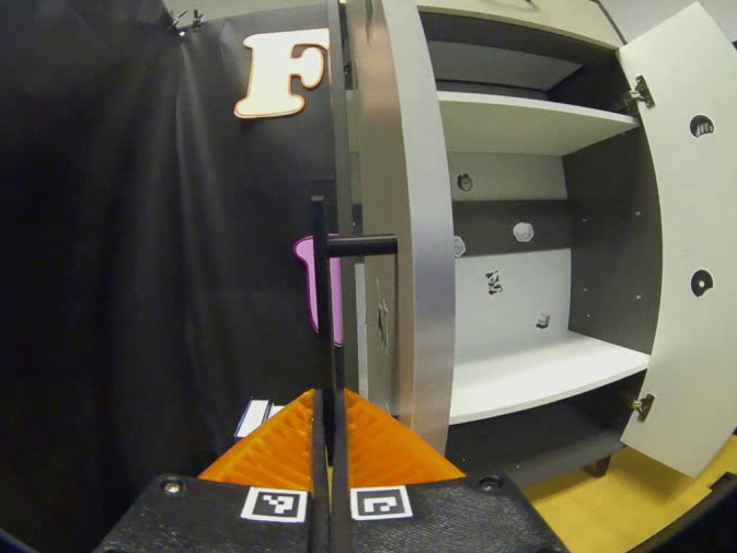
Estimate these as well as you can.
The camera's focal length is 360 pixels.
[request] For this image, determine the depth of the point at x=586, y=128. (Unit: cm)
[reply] 45.3 cm
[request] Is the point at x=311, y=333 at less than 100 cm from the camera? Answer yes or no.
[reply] yes
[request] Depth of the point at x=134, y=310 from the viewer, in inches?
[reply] 21.4 in
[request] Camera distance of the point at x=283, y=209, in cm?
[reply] 74.9 cm
